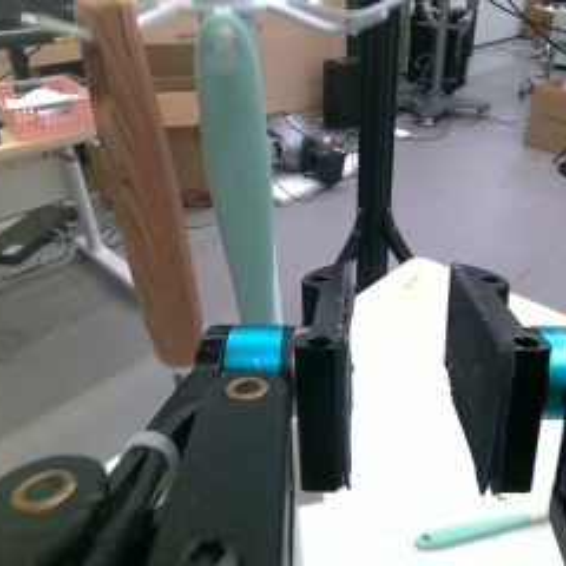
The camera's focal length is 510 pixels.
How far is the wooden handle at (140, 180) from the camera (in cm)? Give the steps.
Real size ≈ 1.7 cm
Opposite edges: (110, 188), (172, 173)
Apparent size = √((172 − 110)² + (188 − 173)²) = 64 px
Depth = focal length × real size / apparent size = 510 × 1.7 / 64 = 13.5 cm
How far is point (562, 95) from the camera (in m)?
2.823
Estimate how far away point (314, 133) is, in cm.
263.0
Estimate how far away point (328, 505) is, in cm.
45.5
